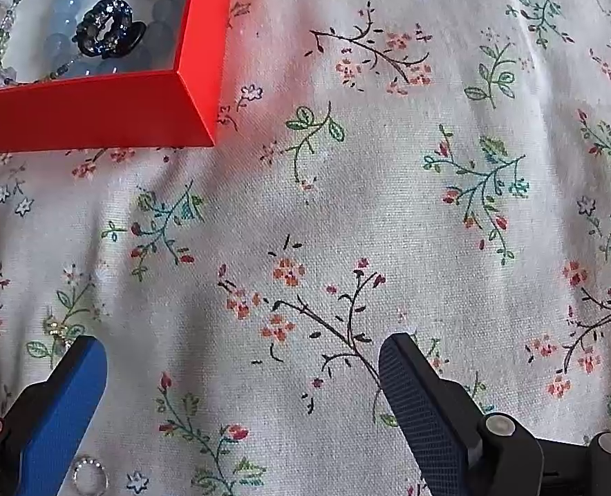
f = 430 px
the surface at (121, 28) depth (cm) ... 13
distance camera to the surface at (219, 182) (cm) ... 16
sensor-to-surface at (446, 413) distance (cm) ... 8
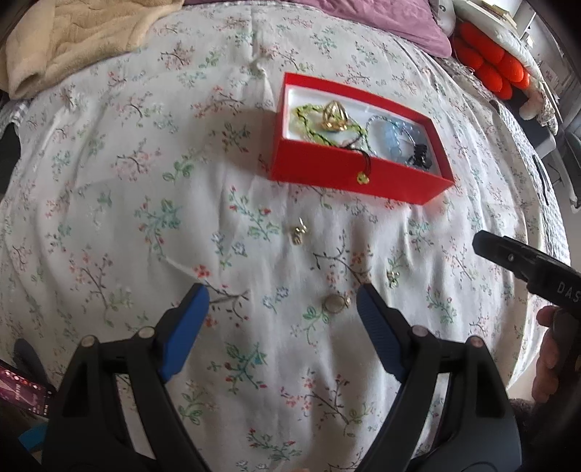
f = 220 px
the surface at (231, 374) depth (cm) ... 13
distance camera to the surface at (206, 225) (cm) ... 17
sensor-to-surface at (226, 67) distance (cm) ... 24
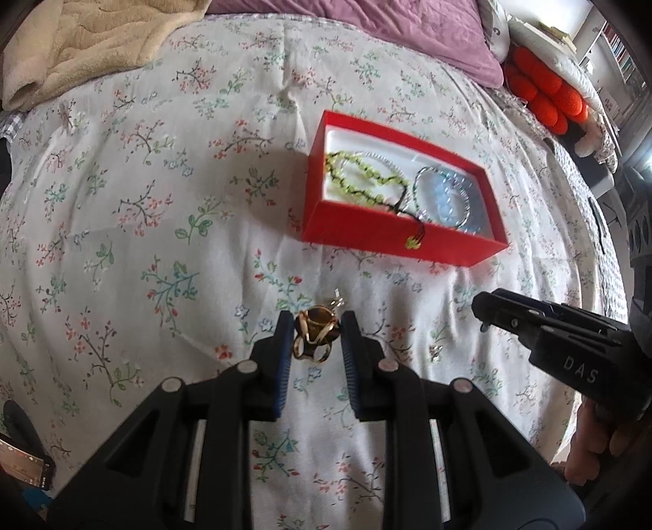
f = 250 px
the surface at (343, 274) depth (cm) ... 19
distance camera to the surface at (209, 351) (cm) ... 14
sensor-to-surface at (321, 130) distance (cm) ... 18
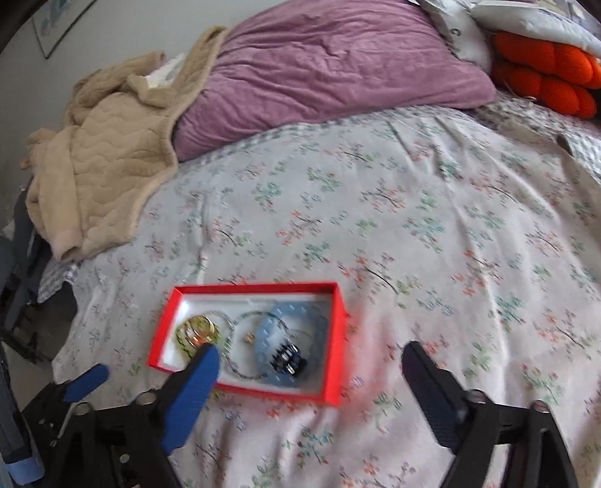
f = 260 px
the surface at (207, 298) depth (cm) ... 25
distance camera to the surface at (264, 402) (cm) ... 20
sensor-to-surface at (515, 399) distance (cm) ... 12
